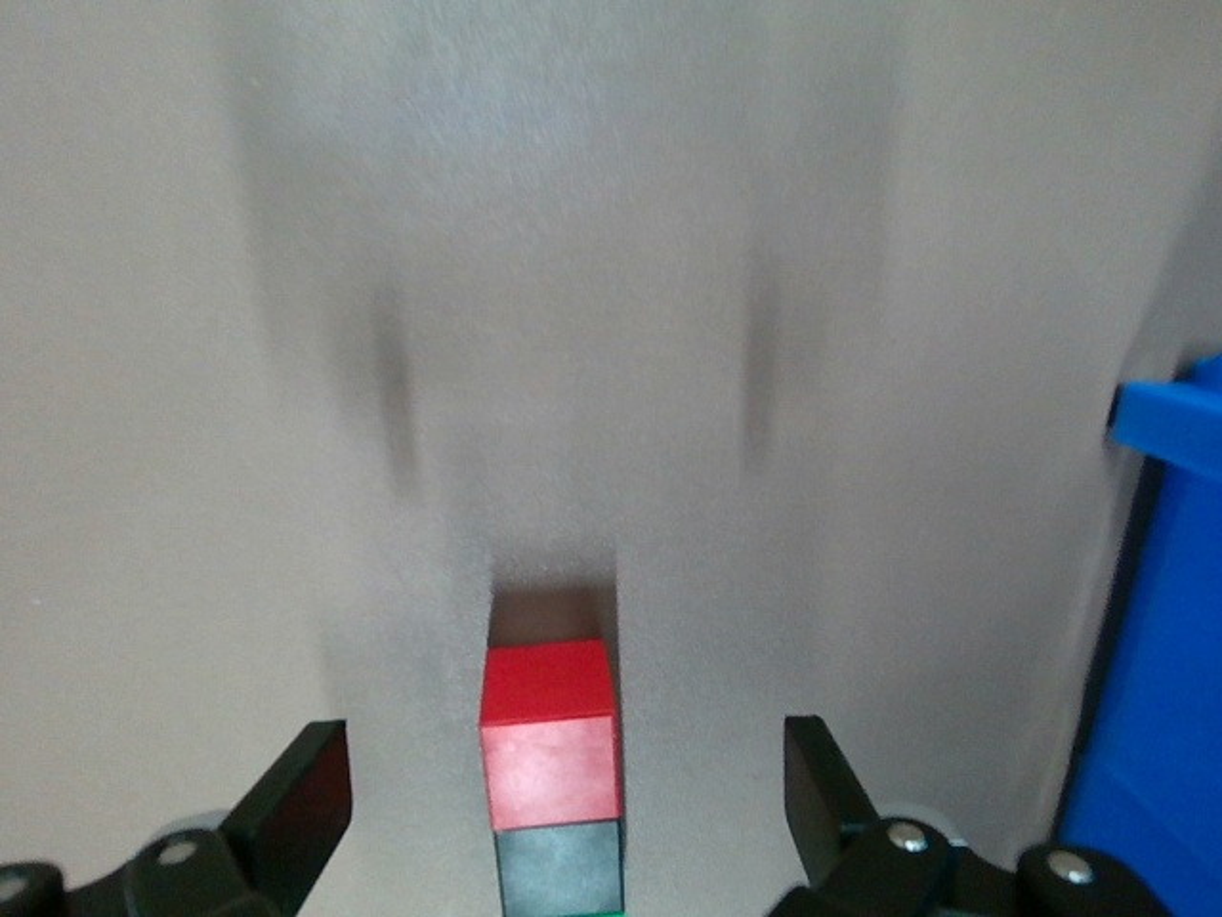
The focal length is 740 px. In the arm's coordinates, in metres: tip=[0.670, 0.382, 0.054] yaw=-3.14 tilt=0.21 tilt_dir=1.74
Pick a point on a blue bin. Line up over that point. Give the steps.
Blue bin: pixel (1161, 650)
Where the gripper would land: (569, 606)
Offset right in the picture ≈ 0.168 m
Offset up in the picture ≈ -0.009 m
Picture right, in the arm's axes = (cos(yaw), sin(yaw)) = (cos(-3.14), sin(-3.14)) = (-1.000, -0.002)
Picture up, in the arm's axes = (-sin(yaw), cos(yaw)) = (0.002, -1.000)
Move = offset right × picture right + offset up × picture up = 0.168 × (-1.000, -0.002) + (-0.009) × (0.002, -1.000) = (-0.168, 0.009) m
Target = tip + move = (0.670, 0.382) + (-0.168, 0.009) = (0.502, 0.391) m
Length of the move = √((-0.168)² + 0.009²) = 0.168 m
Lined up to begin with (within 0.02 m)? 0.168 ≥ 0.02, so no
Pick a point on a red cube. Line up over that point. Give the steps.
Red cube: pixel (550, 732)
Where the gripper would land: (569, 606)
Offset right in the picture ≈ -0.004 m
Offset up in the picture ≈ -0.015 m
Picture right, in the arm's axes = (cos(yaw), sin(yaw)) = (cos(-3.14), sin(-3.14)) = (-1.000, -0.002)
Picture up, in the arm's axes = (-sin(yaw), cos(yaw)) = (0.002, -1.000)
Move = offset right × picture right + offset up × picture up = -0.004 × (-1.000, -0.002) + (-0.015) × (0.002, -1.000) = (0.004, 0.015) m
Target = tip + move = (0.670, 0.382) + (0.004, 0.015) = (0.674, 0.397) m
Length of the move = √(0.004² + 0.015²) = 0.016 m
Lined up to begin with (within 0.02 m)? 0.016 < 0.02, so yes
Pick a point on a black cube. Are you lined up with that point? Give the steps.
Black cube: pixel (562, 866)
Where the gripper would land: (569, 606)
Offset right in the picture ≈ -0.003 m
Offset up in the picture ≈ -0.060 m
Picture right, in the arm's axes = (cos(yaw), sin(yaw)) = (cos(-3.14), sin(-3.14)) = (-1.000, -0.002)
Picture up, in the arm's axes = (-sin(yaw), cos(yaw)) = (0.002, -1.000)
Move = offset right × picture right + offset up × picture up = -0.003 × (-1.000, -0.002) + (-0.060) × (0.002, -1.000) = (0.003, 0.060) m
Target = tip + move = (0.670, 0.382) + (0.003, 0.060) = (0.673, 0.442) m
Length of the move = √(0.003² + 0.060²) = 0.060 m
Lined up (within 0.02 m)? 0.060 ≥ 0.02, so no
